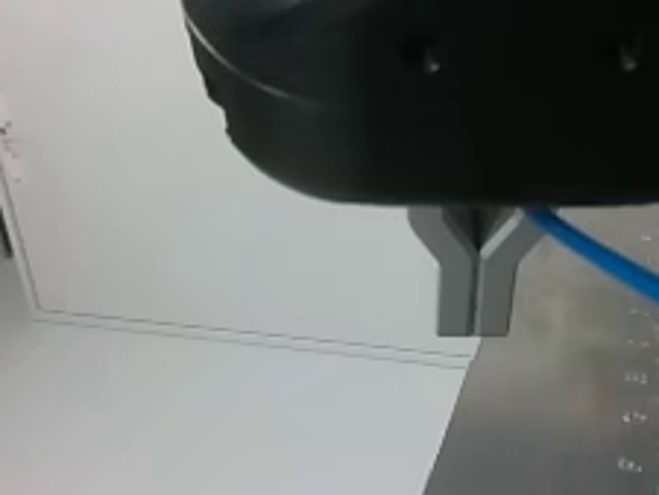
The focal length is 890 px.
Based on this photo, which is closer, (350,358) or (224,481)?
(224,481)

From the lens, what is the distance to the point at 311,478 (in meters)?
1.21

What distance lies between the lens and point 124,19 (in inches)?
52.46

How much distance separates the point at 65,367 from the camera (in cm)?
151.9

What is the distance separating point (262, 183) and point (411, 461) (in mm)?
476

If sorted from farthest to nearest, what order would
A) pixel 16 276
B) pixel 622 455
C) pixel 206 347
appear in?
pixel 16 276 → pixel 206 347 → pixel 622 455

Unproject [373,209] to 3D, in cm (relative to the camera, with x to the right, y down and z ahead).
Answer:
(6.6, -5.7, 133.8)

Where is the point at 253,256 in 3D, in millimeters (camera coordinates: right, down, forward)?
(-122, 14, 1445)

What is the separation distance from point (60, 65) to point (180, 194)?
0.26 m

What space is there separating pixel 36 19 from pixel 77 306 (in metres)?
0.50

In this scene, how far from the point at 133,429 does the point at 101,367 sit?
19.5cm

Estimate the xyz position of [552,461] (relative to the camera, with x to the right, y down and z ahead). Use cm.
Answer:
(5.7, 5.5, 22.5)

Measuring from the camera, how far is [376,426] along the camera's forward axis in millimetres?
1299

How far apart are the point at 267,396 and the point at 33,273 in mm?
516

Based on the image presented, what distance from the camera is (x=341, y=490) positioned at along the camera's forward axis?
1.19 meters

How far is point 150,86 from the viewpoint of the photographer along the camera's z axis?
1.37 metres

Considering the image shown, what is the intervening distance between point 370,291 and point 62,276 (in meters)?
0.56

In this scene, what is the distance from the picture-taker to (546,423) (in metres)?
0.24

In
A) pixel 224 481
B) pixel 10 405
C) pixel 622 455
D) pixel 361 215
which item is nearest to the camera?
pixel 622 455

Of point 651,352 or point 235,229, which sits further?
point 235,229

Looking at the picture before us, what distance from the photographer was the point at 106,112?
1.41 m

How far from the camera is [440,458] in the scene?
0.23m

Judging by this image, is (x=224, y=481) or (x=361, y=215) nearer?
(x=224, y=481)
